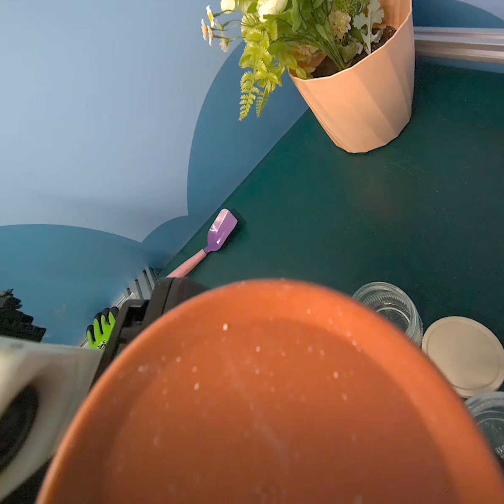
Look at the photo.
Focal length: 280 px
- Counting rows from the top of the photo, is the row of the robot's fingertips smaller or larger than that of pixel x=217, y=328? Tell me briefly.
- The row number is larger for the robot's fingertips.
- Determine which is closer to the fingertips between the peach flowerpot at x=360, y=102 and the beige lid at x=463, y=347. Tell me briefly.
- The beige lid is the nearer one.
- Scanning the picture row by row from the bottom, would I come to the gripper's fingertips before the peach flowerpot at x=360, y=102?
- Yes.
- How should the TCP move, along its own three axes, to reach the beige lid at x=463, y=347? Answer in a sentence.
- It's 22.6 cm to the right, 16.3 cm down and 17.5 cm forward.
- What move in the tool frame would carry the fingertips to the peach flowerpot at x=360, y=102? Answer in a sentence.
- It's 14.3 cm to the right, 6.5 cm up and 40.9 cm forward.
